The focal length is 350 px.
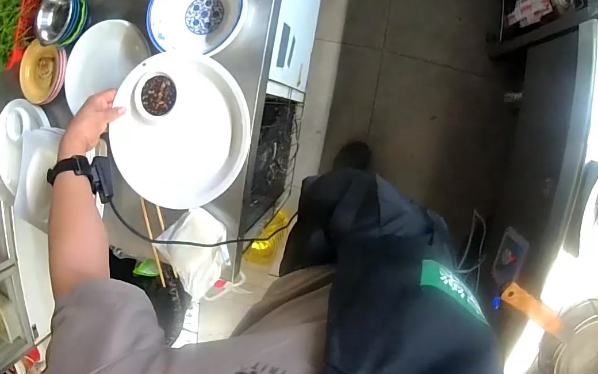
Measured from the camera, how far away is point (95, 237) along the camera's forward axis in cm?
37.5

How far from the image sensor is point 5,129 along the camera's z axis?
66.9 cm

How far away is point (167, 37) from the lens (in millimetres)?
550

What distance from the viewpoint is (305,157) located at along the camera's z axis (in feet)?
4.646

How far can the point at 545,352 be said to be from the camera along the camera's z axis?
0.674 meters

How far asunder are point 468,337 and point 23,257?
1916mm

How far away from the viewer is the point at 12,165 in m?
0.674

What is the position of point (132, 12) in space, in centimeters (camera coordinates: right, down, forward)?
(-34.2, -36.4, 61.0)

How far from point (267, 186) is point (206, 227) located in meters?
0.637

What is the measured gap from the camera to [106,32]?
1.947 ft

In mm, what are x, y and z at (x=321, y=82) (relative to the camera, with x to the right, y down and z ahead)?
(89, -416, 1367)

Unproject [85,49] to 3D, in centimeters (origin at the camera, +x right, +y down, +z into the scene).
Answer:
(-44.5, -29.2, 60.4)

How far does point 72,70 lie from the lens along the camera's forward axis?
0.612 metres

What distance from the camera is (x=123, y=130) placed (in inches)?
20.97

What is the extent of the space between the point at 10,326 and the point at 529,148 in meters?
2.471
